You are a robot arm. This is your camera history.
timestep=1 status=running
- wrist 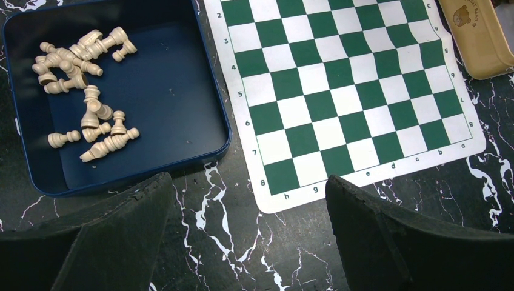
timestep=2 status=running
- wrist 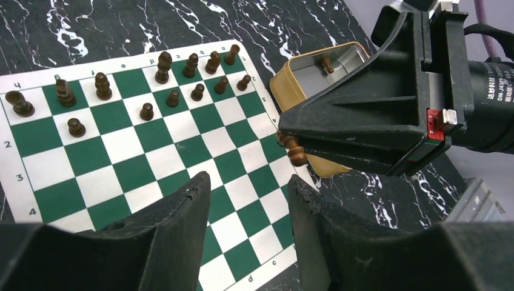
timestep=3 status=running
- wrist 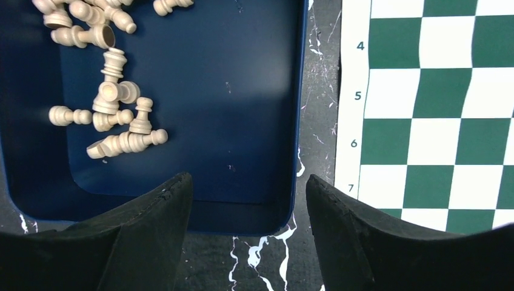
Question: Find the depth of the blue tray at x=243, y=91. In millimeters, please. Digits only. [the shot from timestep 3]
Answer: 203

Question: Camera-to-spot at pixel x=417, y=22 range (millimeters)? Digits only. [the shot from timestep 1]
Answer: 378

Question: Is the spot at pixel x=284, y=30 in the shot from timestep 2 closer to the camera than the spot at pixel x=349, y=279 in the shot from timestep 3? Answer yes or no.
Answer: no

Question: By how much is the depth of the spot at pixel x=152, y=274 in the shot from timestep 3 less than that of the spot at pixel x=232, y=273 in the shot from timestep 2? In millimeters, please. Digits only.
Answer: 218

